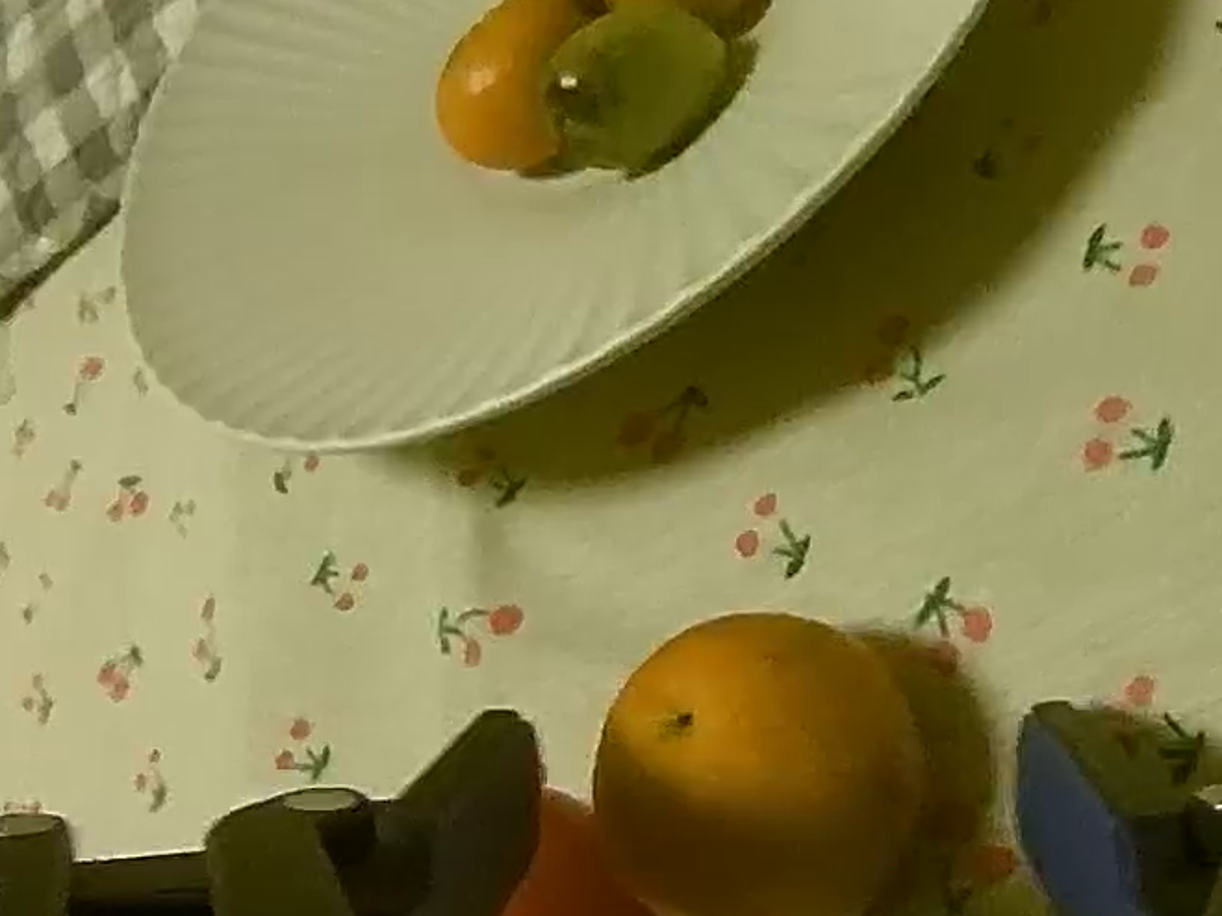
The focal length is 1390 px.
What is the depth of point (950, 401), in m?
0.195
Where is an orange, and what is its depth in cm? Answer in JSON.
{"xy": [761, 776], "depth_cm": 14.7}
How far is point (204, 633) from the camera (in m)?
0.258
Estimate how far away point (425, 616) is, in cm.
22.6
